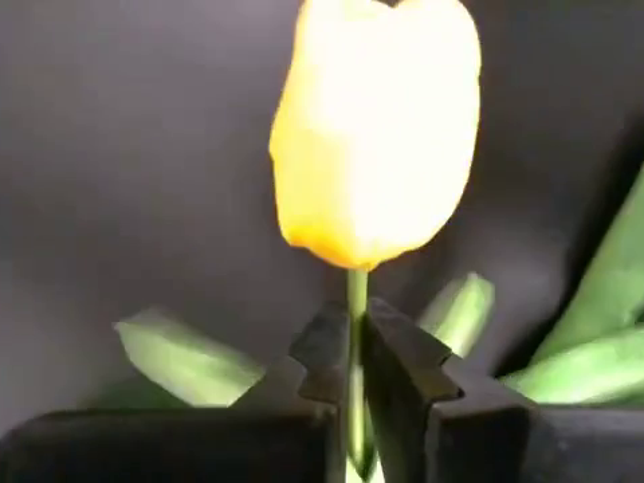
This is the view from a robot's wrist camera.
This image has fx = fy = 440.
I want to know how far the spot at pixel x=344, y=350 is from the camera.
7.7 centimetres
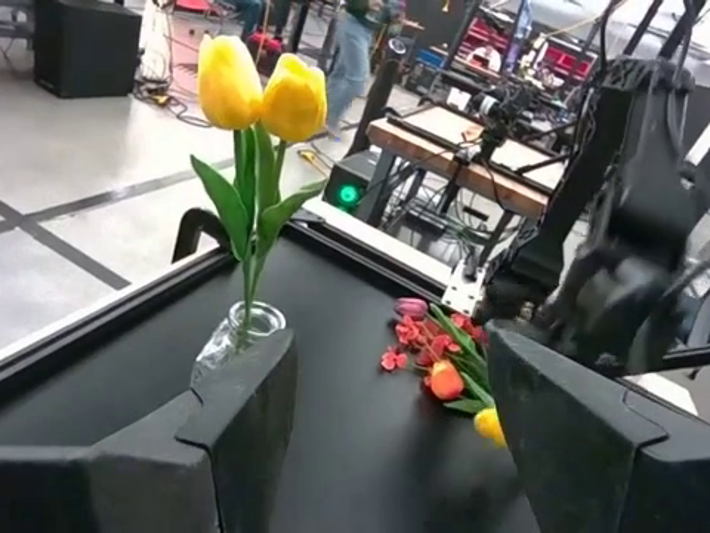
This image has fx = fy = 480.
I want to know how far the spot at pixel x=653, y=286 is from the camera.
35.8 centimetres
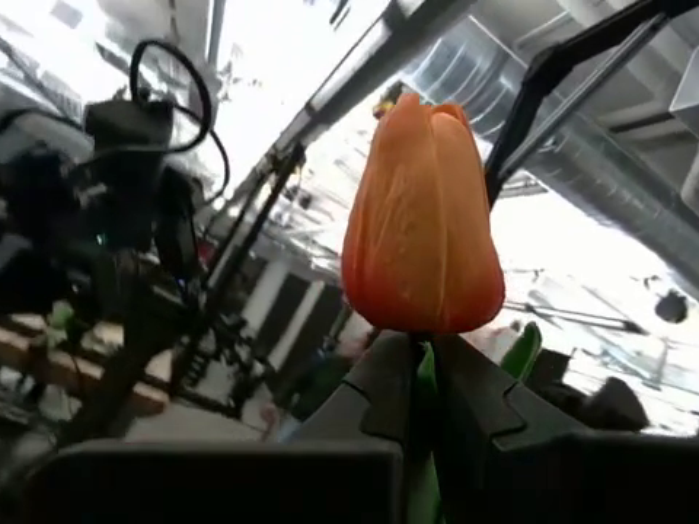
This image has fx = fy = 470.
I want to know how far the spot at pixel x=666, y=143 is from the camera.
241.9 centimetres
